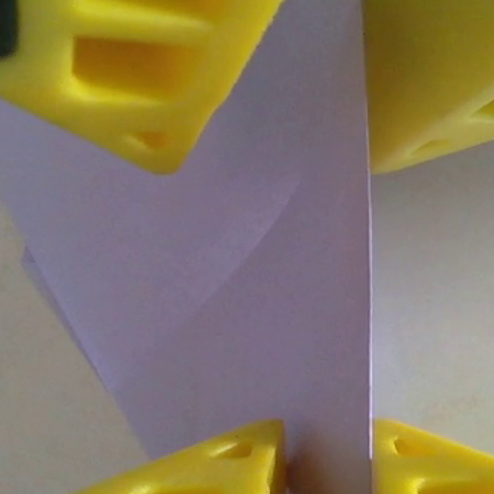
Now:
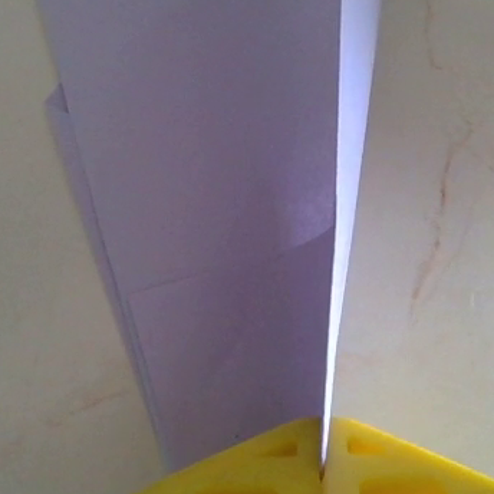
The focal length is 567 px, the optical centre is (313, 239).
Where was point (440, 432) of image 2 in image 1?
out of view
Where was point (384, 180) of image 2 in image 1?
[457, 219]
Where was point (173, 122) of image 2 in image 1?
[253, 211]
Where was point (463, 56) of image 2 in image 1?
out of view
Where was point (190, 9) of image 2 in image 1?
[251, 104]
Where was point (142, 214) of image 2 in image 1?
[241, 299]
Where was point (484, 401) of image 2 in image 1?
out of view
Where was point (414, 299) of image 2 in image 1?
out of view
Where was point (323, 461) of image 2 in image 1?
on the gripper
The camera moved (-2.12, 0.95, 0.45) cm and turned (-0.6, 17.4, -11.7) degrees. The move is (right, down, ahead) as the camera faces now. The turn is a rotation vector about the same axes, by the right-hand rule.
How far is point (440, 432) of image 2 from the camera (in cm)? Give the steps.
In image 1: out of view, so can't triangulate
Depth ≈ 10.9 cm
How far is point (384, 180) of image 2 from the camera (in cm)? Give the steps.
In image 1: (457, 219)
Lens distortion: small
With the camera's turn undone = (457, 219) rotated by (0.6, -17.4, 11.7) degrees = (285, 225)
Disparity in x = 285 - 384 = -99 px
Pixels from centre = 285 - 313 = -28 px
Depth = (focal length · move right - pixels from centre · move ahead) / disparity = (567 · (-2.12) - (-28) · 0.45) / (-99) = (-1202.04 - (-12.6)) / (-99) = -1189.44 / (-99) = 12.0 cm
